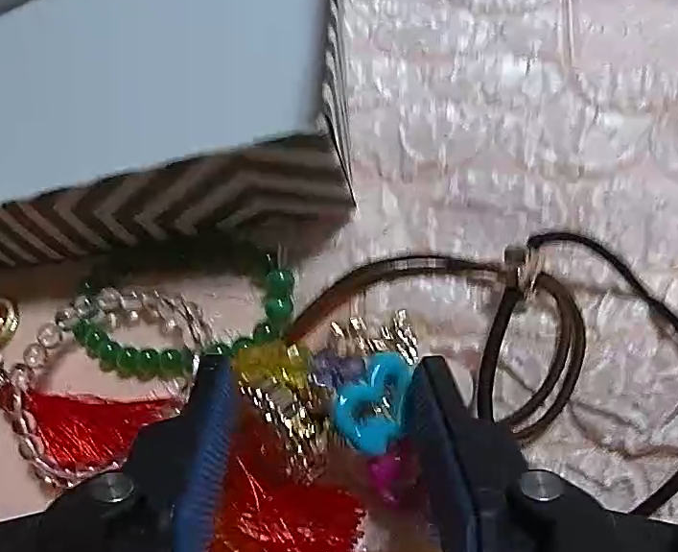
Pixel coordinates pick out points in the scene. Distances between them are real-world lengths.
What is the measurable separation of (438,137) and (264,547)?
0.126 meters

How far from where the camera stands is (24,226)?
6.59 inches

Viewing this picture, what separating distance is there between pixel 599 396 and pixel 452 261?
0.052 metres

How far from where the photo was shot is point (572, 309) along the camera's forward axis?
0.444 ft

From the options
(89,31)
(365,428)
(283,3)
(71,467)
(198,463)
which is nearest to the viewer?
(198,463)

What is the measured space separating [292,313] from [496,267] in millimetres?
55

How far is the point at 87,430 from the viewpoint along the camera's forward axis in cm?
15.5

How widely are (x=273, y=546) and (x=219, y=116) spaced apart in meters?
0.146

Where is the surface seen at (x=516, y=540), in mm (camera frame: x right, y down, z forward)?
(23, 34, 69)

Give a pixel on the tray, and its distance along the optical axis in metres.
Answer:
[78,215], 0.164 metres

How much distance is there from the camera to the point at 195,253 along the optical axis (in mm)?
178

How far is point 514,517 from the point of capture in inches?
2.85

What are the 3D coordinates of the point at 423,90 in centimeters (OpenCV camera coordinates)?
(2.8, -6.1, 18.9)

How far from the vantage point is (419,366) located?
0.363 feet

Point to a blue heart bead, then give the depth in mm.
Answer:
(370, 412), 120 mm

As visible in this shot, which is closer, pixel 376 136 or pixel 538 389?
pixel 538 389

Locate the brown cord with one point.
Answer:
[577, 334]

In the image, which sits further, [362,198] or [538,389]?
[362,198]

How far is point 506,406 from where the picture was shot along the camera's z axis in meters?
0.133

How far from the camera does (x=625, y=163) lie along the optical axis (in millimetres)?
154
